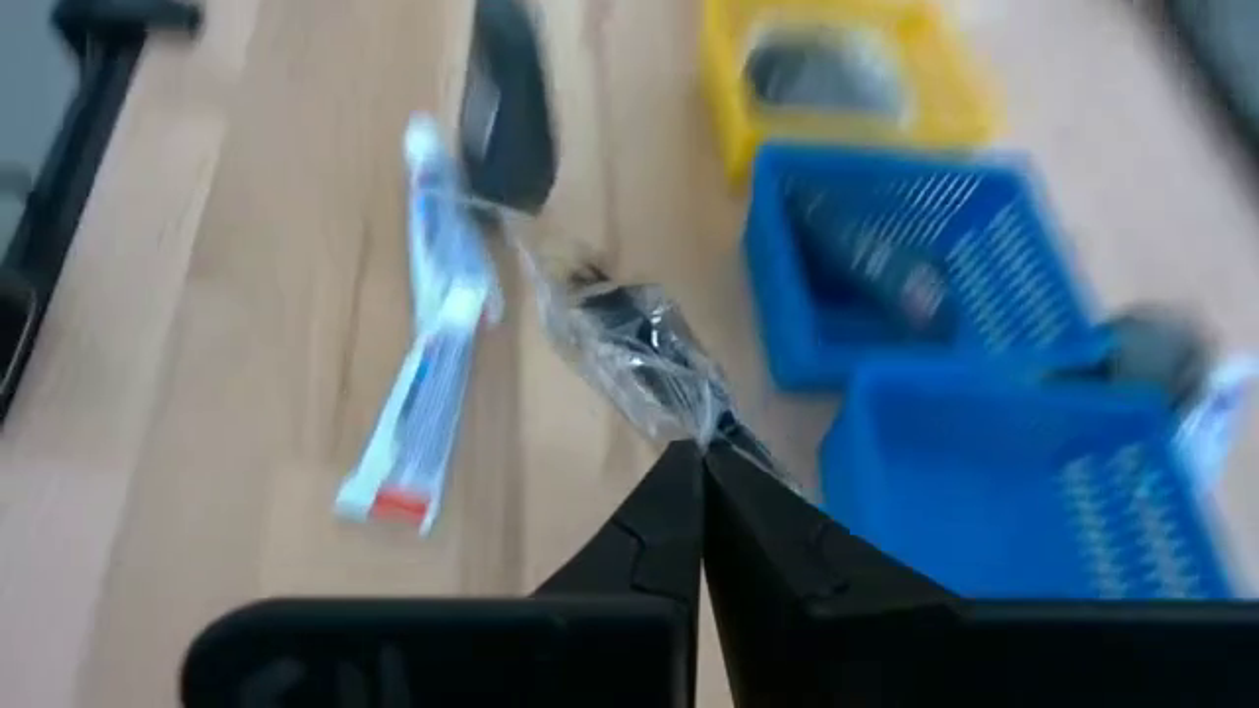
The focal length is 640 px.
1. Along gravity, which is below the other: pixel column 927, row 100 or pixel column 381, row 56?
pixel column 381, row 56
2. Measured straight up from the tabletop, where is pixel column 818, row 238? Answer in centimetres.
5.0 cm
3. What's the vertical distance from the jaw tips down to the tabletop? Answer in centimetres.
15.5 cm
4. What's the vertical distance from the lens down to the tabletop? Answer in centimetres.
25.6 cm
